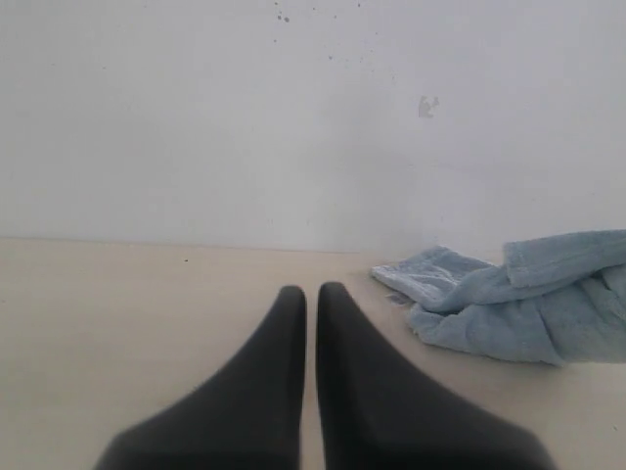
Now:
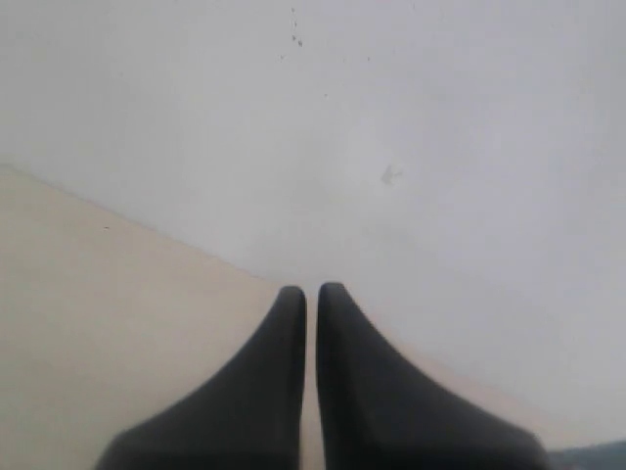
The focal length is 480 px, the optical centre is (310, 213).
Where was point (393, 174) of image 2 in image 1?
[429, 103]
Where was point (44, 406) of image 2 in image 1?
hidden
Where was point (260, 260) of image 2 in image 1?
[331, 236]
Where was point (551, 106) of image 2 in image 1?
out of view
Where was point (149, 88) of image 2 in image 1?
[169, 116]
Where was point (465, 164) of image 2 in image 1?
[500, 62]
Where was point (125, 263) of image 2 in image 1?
[209, 282]
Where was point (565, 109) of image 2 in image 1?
out of view
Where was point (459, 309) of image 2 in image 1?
[549, 212]
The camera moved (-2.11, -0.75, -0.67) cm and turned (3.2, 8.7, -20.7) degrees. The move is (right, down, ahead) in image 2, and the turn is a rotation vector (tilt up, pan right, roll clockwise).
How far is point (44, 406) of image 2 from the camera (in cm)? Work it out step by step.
Same point in image 1: hidden, so can't triangulate
Depth ≈ 34.5 cm
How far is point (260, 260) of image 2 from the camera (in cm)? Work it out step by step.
Same point in image 1: (331, 236)
Lens distortion: small
Corrected for the turn = (331, 236) rotated by (-3.2, -8.7, 20.7) degrees = (245, 256)
Shift in x = 245 - 260 = -15 px
Pixels from centre = 245 - 310 = -65 px
Depth = (focal length · move right - pixels from centre · move ahead) / shift = (480 · (-2.11) - (-65) · (-0.67)) / (-15) = (-1012.8 - 43.55) / (-15) = -1056.35 / (-15) = 70.4 cm
